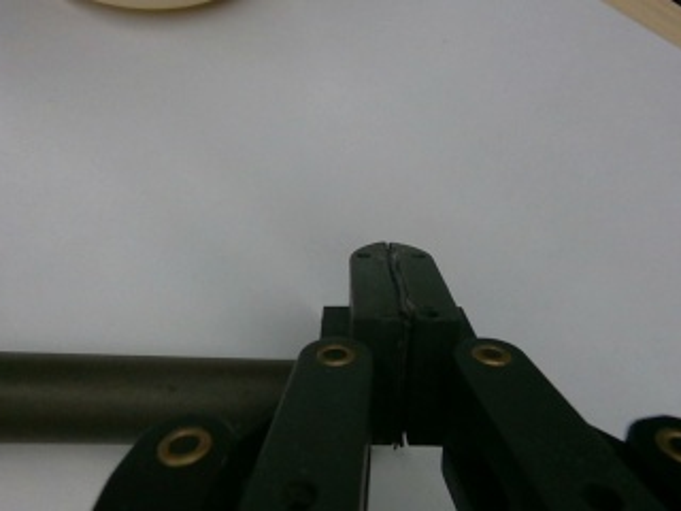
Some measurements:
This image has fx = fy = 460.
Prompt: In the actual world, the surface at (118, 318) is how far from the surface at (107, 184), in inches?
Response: approx. 1.7 inches

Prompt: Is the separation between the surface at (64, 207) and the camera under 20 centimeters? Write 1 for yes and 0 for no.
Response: 1

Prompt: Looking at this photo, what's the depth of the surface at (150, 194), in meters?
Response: approx. 0.139 meters

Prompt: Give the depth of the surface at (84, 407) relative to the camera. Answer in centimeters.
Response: approx. 9.4 centimeters

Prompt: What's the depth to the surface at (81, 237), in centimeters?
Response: approx. 12.9 centimeters

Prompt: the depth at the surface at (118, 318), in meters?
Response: approx. 0.120 meters

